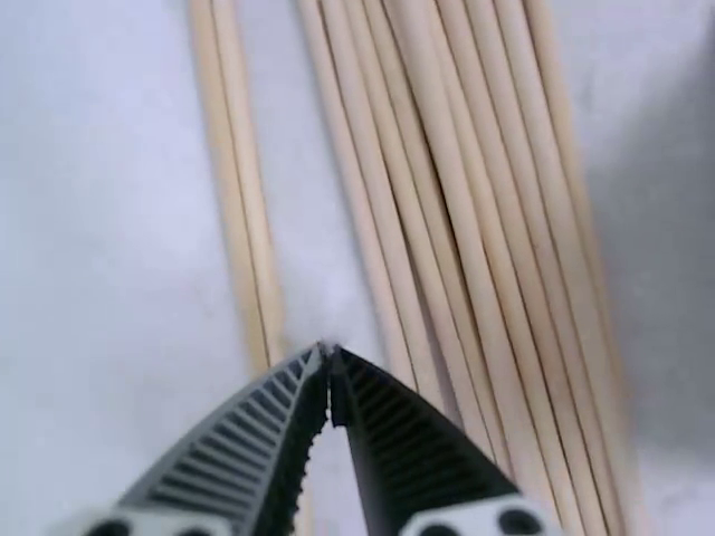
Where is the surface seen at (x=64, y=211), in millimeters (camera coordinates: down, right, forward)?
(-16, -82, 142)

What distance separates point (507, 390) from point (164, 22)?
0.436 ft

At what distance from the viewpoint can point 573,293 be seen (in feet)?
0.430

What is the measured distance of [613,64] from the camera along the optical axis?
0.123 meters

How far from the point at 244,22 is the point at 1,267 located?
0.098m

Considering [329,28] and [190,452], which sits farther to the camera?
[329,28]

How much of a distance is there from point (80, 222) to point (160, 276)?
0.087 feet

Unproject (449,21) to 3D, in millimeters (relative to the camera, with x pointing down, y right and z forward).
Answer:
(-60, 22, 124)

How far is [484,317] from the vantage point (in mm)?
135

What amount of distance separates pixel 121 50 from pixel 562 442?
0.158 meters

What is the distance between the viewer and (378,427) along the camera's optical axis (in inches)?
4.01

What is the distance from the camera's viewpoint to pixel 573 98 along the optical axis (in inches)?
4.92

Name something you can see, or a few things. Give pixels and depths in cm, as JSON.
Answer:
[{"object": "pale wooden chopsticks", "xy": [448, 222], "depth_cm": 13.3}]

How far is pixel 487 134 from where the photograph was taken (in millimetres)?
127

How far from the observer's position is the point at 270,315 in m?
0.142

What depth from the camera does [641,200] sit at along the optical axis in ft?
0.419

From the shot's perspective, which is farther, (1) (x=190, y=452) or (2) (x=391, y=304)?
(2) (x=391, y=304)

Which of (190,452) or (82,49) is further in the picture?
(82,49)
